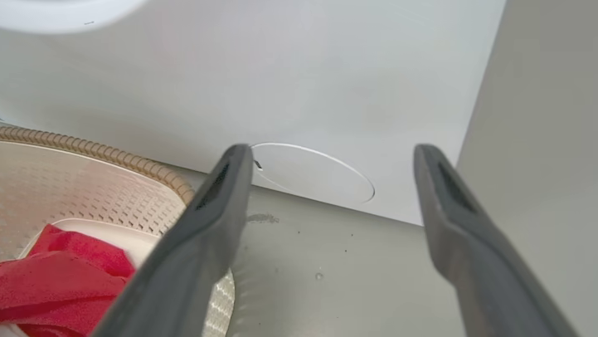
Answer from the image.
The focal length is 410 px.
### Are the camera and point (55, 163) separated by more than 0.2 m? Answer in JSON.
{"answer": true}

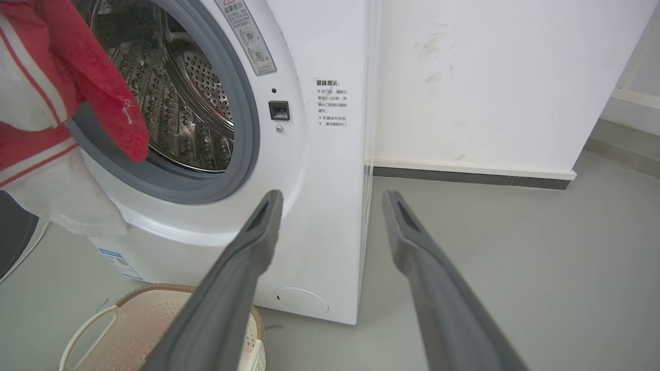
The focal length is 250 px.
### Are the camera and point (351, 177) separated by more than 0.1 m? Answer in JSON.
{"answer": true}

